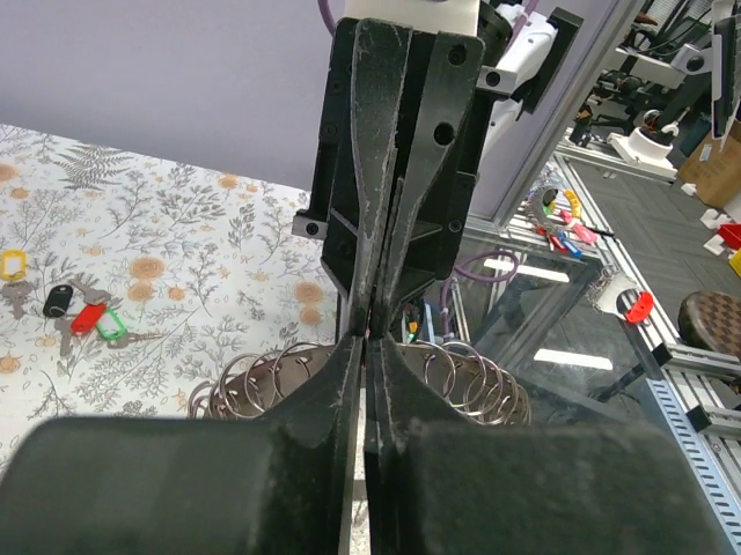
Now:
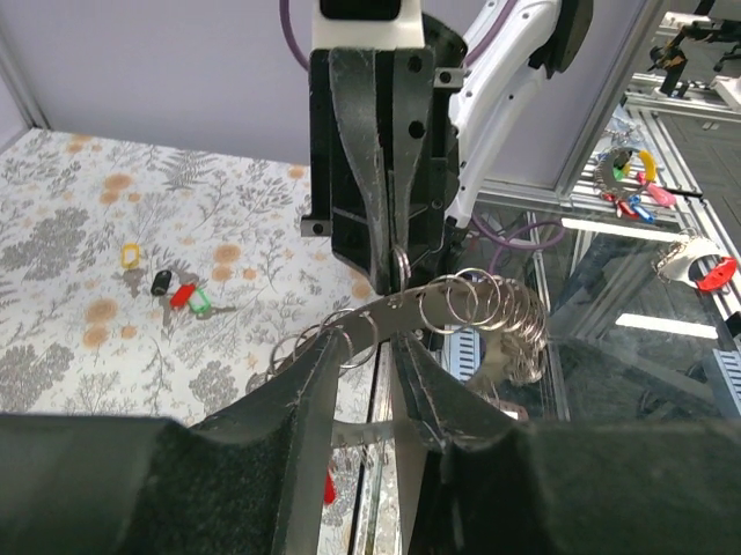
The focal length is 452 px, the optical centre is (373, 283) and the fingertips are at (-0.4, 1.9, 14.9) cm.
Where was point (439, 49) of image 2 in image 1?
[487, 38]
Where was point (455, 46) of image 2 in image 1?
[503, 37]
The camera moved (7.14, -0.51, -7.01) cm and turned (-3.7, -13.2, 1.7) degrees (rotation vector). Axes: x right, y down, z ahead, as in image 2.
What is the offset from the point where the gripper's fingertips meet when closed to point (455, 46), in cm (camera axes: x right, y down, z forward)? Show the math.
Same point in image 1: (503, 37)
Lens distortion: small
Corrected for the turn = (503, 37) rotated by (3.7, 13.2, -1.7) degrees = (625, -36)
Parallax in x = 625 − 455 = 170 px
Pixels from centre = 625 − 373 = 252 px
Depth = (focal length × move right − pixels from centre × move ahead) / parallax = (452 × 7.14 − 252 × (-7.01)) / 170 = (3227.28 − (-1766.52)) / 170 = 4993.8 / 170 = 29.4 cm
Right of the camera ≈ 5.4 cm
Down from the camera ≈ -15.6 cm
Offset = (right, down, depth) − fingertips = (5.4, -15.6, 29.4) − (-0.4, 1.9, 14.9) = (5.8, -17.5, 14.5) cm
If I closed now, would that point be between the fingertips? no
